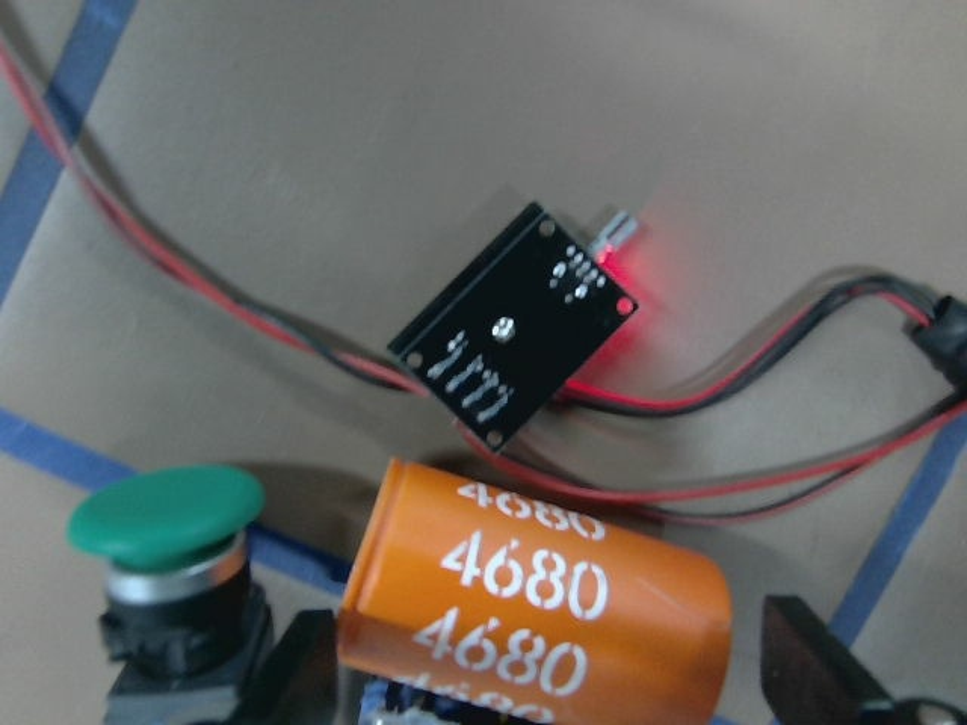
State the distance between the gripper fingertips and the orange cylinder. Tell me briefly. approx 27 millimeters
